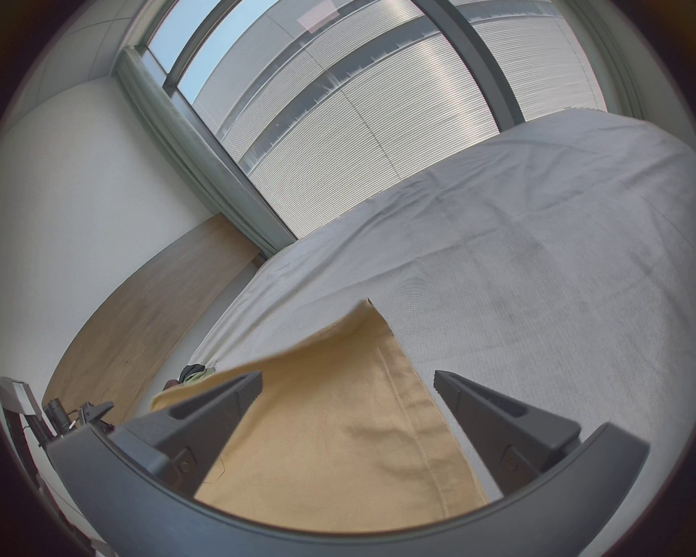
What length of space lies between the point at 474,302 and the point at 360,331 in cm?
12.4

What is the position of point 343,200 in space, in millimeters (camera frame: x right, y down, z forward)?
(-22, -438, 1010)

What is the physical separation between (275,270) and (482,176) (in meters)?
0.82

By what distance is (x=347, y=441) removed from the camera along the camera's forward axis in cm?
12.1

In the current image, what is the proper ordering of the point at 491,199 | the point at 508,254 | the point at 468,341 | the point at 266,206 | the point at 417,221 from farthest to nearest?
1. the point at 266,206
2. the point at 417,221
3. the point at 491,199
4. the point at 508,254
5. the point at 468,341

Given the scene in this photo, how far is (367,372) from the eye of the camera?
166 millimetres

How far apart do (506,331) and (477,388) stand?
0.09m

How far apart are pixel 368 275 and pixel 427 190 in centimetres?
33.7

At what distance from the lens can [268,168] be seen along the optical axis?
96.2 cm

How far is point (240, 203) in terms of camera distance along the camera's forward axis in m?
0.98

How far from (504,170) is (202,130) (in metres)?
1.57

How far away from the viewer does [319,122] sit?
771 millimetres

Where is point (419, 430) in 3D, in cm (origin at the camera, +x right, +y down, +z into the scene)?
(4.9, 10.3, 10.1)

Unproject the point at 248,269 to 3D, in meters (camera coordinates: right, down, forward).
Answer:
(-0.639, -0.057, 1.135)

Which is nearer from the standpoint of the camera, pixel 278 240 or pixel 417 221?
pixel 417 221

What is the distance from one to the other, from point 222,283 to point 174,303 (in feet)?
0.93

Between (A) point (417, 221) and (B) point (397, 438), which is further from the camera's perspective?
(A) point (417, 221)

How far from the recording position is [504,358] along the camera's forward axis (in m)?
0.10

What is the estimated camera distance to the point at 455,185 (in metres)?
0.38

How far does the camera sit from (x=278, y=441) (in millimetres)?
150

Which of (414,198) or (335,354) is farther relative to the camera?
(414,198)

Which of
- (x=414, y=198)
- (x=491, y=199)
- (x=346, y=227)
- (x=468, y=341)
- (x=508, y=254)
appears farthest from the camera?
(x=346, y=227)

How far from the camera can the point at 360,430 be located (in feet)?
0.41
